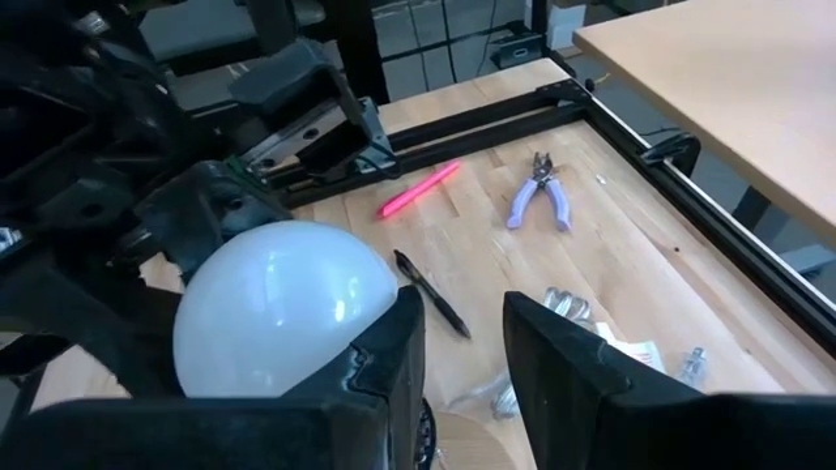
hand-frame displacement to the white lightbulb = 1.7 inches left, then 0.2 inches up, then 0.4 inches back
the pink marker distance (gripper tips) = 15.6 inches
